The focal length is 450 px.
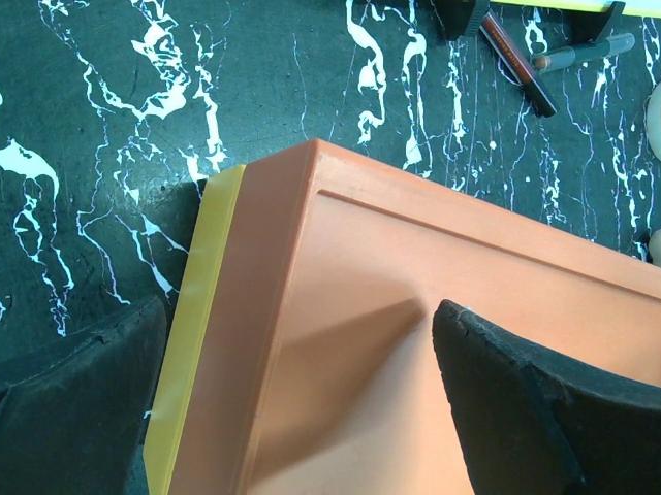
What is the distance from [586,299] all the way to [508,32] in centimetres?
26.2

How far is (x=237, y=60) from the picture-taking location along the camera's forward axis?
26.4 cm

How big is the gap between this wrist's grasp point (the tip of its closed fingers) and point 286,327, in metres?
0.019

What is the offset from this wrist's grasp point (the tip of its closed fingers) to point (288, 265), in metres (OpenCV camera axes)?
(-0.001, -0.014, -0.019)

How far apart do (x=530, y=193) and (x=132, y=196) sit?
0.316 metres

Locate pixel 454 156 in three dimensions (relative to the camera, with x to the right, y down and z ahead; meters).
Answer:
(0.095, -0.070, 0.347)

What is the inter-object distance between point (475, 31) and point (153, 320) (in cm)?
30.4

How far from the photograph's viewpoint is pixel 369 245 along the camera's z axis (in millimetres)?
142

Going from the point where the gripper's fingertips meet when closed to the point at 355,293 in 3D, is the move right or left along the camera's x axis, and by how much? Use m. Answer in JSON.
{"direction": "right", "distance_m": 0.019}

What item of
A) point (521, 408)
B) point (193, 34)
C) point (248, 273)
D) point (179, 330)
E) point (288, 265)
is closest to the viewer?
point (521, 408)

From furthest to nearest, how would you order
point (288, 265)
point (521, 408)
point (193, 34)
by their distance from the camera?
point (193, 34), point (288, 265), point (521, 408)

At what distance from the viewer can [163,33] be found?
0.244m

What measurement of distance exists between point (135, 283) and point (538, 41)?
0.369 meters

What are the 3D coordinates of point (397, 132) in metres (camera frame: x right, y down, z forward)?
(0.047, -0.082, 0.321)

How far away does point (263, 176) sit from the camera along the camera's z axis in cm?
16.1

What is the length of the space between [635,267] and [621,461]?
168mm

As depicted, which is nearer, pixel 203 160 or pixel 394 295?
pixel 394 295

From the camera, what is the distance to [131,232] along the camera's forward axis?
24.2 centimetres

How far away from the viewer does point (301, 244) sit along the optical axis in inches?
5.15

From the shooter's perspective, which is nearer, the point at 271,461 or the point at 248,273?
the point at 271,461

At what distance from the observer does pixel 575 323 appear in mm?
193

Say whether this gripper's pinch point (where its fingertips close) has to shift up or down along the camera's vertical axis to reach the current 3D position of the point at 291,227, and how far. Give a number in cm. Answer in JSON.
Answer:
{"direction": "up", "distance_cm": 2.5}

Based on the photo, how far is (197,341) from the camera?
0.185 meters

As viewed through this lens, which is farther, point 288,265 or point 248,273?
point 248,273

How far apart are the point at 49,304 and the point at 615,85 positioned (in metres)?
0.499

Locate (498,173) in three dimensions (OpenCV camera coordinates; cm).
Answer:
(13.6, -6.0, 37.0)

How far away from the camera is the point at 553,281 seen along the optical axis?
183mm
